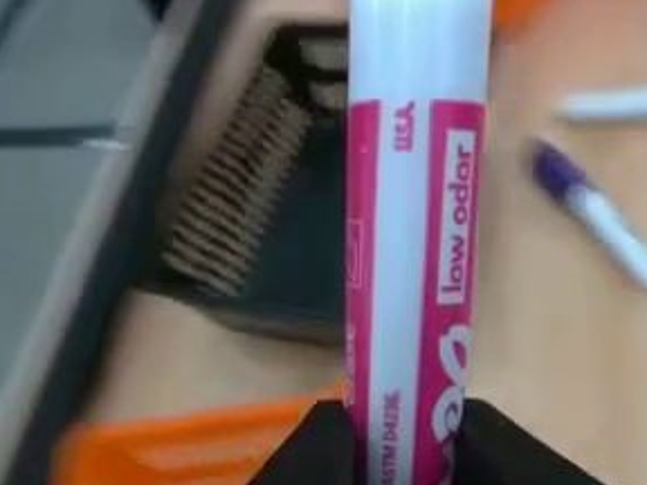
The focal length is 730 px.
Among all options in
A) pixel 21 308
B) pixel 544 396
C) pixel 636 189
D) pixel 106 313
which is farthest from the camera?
pixel 21 308

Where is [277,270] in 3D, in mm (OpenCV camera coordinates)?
(-21, 14, 343)

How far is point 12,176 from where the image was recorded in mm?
1844

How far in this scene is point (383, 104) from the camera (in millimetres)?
86

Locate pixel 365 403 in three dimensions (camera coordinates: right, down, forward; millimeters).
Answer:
(5, 20, 90)

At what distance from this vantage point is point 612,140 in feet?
1.10

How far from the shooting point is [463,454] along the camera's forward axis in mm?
88

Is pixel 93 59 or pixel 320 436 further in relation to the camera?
pixel 93 59

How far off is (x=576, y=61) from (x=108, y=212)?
24.6 centimetres

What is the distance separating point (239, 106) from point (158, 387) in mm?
136

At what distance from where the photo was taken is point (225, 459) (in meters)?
0.26

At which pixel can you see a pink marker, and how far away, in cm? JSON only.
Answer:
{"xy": [414, 284], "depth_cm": 8.7}

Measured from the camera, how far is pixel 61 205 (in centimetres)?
173.0

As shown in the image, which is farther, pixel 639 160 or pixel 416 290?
pixel 639 160

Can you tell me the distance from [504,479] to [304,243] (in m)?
0.28

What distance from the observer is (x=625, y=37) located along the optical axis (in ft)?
1.21

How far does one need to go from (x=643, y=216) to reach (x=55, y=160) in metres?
1.73

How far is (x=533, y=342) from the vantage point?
0.29 meters
